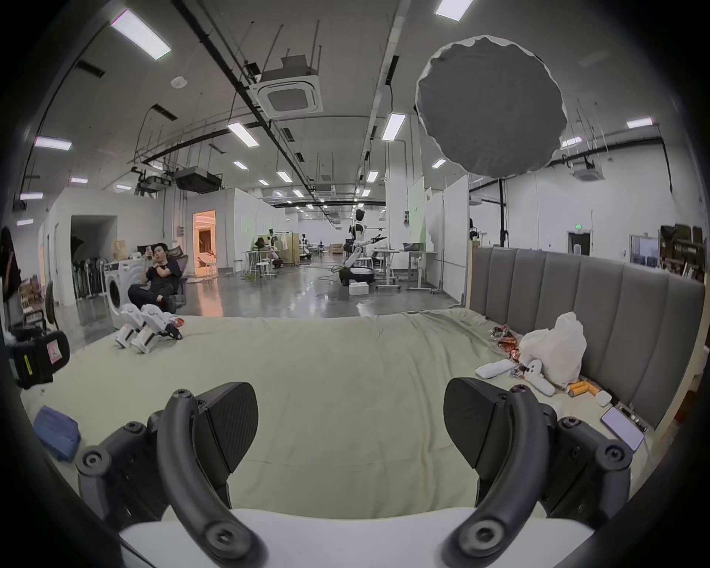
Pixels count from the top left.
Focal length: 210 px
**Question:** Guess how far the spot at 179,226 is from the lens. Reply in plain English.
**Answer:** Along the camera's viewing axis, the spot at 179,226 is 538 centimetres out.

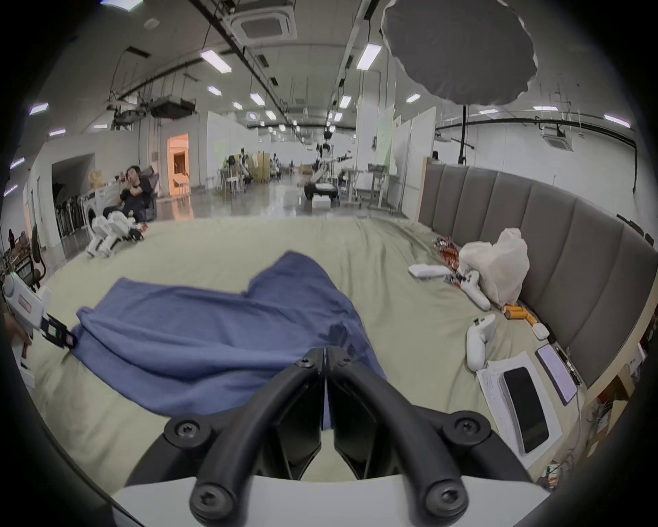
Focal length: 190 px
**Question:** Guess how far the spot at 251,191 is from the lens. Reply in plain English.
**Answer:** Along the camera's viewing axis, the spot at 251,191 is 485 centimetres out.

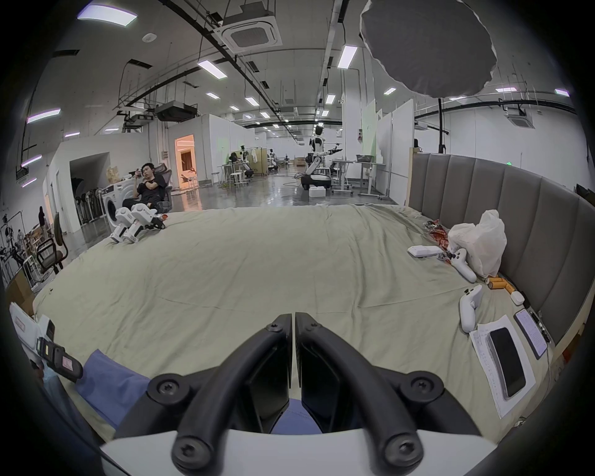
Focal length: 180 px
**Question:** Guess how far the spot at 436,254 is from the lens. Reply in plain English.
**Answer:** Along the camera's viewing axis, the spot at 436,254 is 46 centimetres out.

